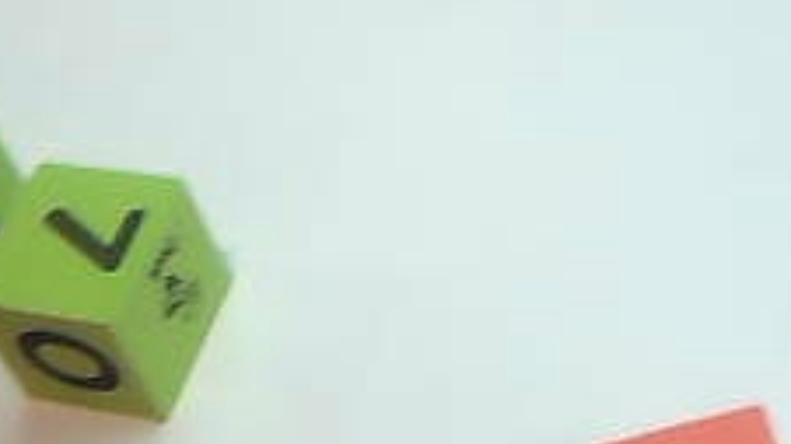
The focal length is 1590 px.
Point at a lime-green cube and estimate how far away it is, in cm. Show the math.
Position in the image: (96, 295)
Opposite edges: (48, 396), (148, 176)
Size in the image = sqrt((148 - 48)^2 + (396 - 176)^2) = 242 px
Actual size ≈ 7.1 cm
Depth = focal length * actual size / size in the image = 1590 * 7.1 / 242 = 46.6 cm
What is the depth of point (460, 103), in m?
0.53
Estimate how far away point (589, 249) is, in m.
0.47
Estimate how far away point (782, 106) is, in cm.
49.3
